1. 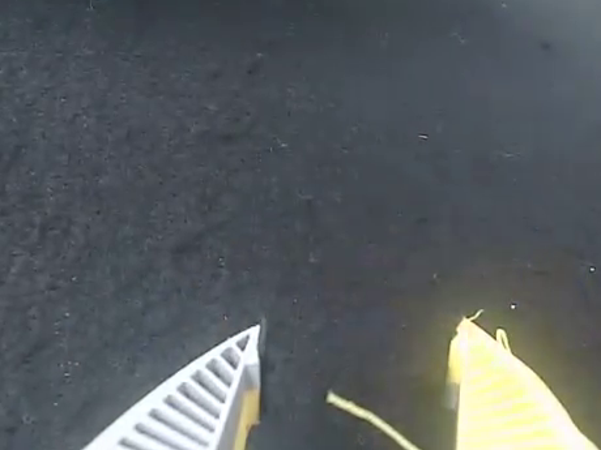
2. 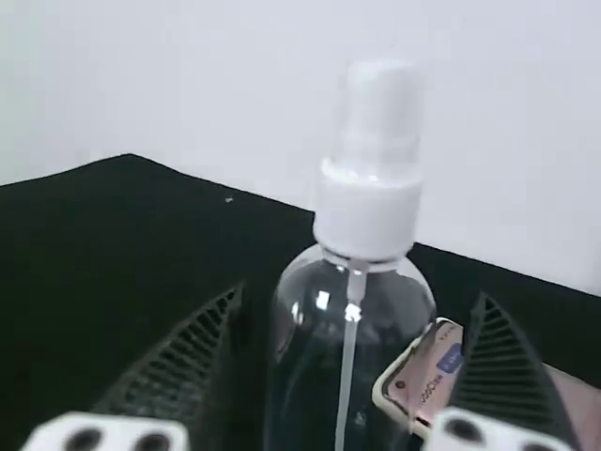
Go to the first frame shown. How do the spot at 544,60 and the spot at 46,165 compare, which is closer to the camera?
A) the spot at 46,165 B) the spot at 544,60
A) the spot at 46,165
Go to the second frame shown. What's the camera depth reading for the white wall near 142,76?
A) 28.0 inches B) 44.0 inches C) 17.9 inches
C) 17.9 inches
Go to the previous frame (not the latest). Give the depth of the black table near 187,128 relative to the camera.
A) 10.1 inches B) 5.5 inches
A) 10.1 inches
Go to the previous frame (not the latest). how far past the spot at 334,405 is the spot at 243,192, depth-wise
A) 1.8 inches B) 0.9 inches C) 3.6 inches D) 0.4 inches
A) 1.8 inches
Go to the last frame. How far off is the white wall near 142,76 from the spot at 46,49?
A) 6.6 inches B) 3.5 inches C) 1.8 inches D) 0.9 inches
A) 6.6 inches
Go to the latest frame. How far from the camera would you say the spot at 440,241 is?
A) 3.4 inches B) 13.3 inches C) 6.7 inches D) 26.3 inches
B) 13.3 inches
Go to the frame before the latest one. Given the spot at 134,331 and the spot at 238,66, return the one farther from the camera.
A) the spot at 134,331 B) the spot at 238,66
B) the spot at 238,66
